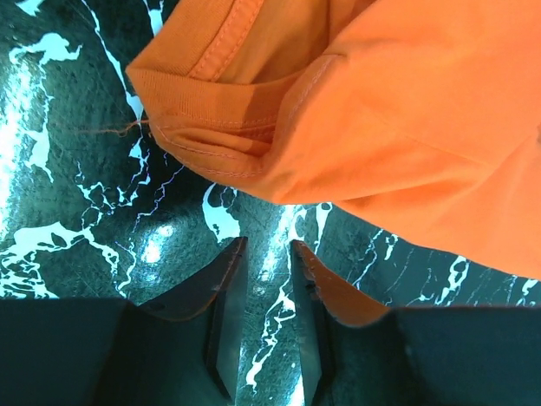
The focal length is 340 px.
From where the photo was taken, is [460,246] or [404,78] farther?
[460,246]

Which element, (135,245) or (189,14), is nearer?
(189,14)

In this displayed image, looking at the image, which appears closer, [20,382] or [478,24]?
[20,382]

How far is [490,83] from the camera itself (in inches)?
6.79

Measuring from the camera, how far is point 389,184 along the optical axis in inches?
6.86

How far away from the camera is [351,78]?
0.145 meters

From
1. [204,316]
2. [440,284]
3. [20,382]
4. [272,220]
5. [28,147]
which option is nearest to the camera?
[20,382]

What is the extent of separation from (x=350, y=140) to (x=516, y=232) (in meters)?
0.221

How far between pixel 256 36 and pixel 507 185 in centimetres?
21.5

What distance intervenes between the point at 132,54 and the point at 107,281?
10.5 cm

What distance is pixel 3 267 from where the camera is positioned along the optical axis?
14.4 centimetres

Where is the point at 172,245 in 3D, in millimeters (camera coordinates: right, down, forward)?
(-50, 21, 172)

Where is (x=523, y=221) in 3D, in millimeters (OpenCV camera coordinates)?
(217, 16, 285)

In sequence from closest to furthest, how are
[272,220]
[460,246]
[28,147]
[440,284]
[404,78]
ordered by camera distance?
[28,147]
[404,78]
[272,220]
[460,246]
[440,284]

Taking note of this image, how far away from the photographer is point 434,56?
6.19 inches

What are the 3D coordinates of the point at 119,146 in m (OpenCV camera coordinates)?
(-0.066, -0.025, 0.147)

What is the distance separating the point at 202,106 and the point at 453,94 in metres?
0.124

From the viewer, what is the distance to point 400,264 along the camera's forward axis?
249mm

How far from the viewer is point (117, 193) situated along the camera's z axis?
6.04 inches

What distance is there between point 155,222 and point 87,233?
0.098 ft

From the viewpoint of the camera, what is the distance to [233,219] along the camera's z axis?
0.181m

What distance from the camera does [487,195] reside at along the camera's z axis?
0.789 feet

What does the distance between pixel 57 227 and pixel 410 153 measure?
0.171 meters
